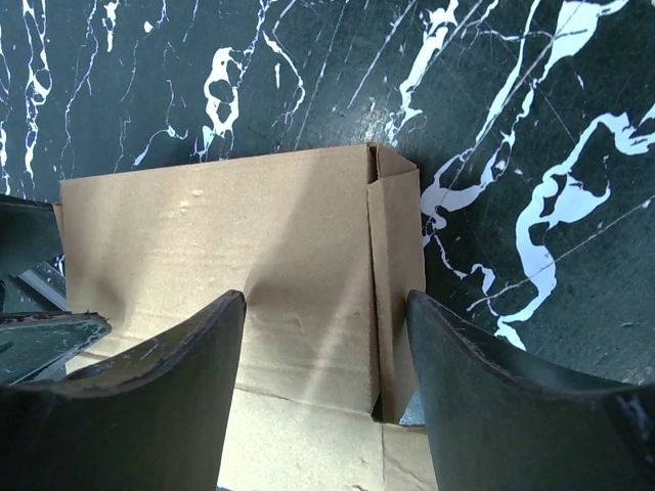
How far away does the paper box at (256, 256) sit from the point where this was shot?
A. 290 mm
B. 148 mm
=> B.
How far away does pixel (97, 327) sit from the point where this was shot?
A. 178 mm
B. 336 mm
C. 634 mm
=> A.
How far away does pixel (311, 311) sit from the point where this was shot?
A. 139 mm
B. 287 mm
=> A.
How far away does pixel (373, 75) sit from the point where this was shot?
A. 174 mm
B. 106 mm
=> A.
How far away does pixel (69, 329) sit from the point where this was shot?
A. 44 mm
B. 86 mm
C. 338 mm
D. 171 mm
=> D.
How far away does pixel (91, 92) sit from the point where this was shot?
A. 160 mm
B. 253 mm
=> B.
